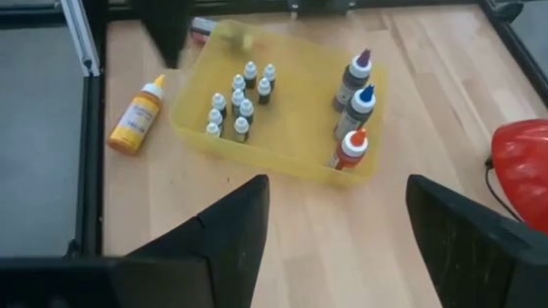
In the camera's view, which way would the orange bottle near column 350, row 151 need to slide to line up with the yellow bottle near column 128, row 133: right or left?
Left
To crop the yellow bottle near column 128, row 133 out of this picture while leaving the orange bottle near column 350, row 151 in, which edge, left or right, should the crop come from?
Left
